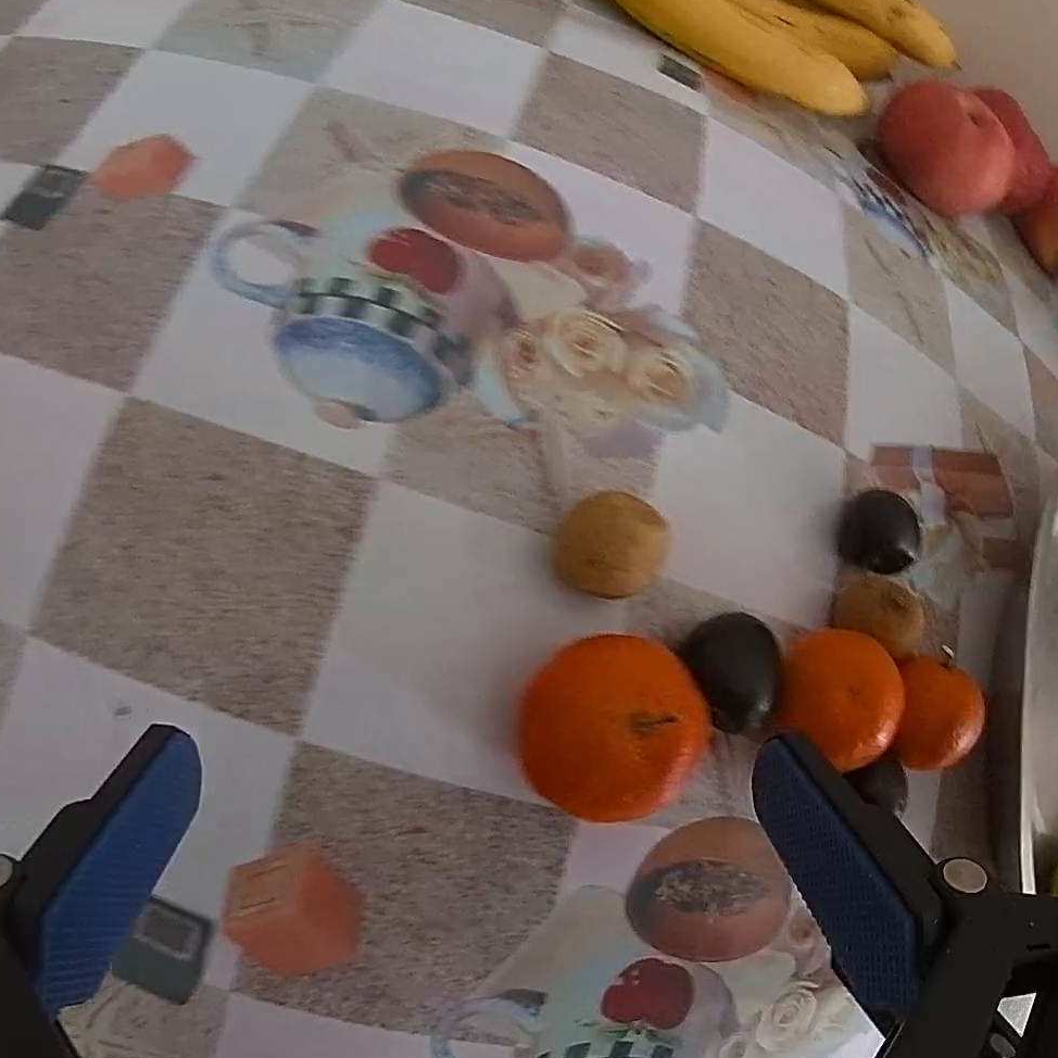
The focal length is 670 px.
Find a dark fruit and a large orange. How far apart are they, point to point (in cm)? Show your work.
Dark fruit: pixel (879, 537), depth ~ 16.6 cm
Large orange: pixel (613, 718), depth ~ 11.9 cm
Difference in the image plane ~ 9.6 cm
Depth difference = 16.6 - 11.9 = 4.7 cm
Distance = sqrt(difference in the image plane**2 + depth difference**2) = sqrt(9.6**2 + 4.7**2) = 10.7 cm
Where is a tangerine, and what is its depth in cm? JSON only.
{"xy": [939, 732], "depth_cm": 14.1}
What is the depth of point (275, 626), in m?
0.140
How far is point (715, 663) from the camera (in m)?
0.142
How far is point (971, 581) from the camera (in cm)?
19.4
